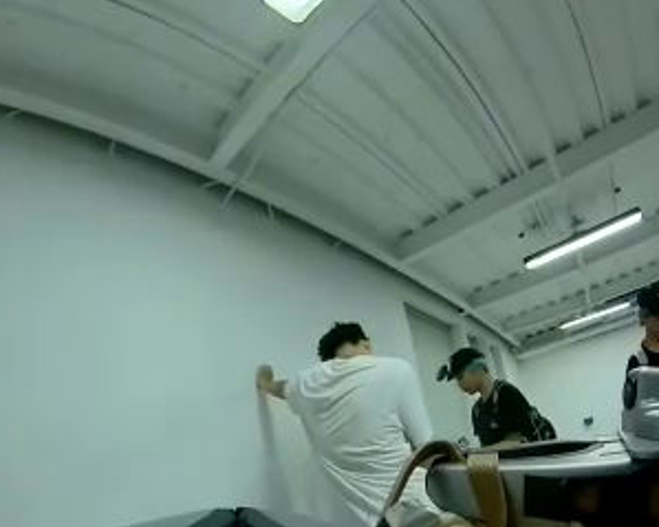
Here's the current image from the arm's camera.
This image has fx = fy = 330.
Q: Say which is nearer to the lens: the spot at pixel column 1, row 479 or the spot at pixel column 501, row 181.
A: Closer: the spot at pixel column 1, row 479
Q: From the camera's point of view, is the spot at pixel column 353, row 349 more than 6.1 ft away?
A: no
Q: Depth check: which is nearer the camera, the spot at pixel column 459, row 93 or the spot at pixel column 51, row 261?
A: The spot at pixel column 51, row 261 sits closer.
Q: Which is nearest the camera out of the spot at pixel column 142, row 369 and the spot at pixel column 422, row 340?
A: That's the spot at pixel column 142, row 369.
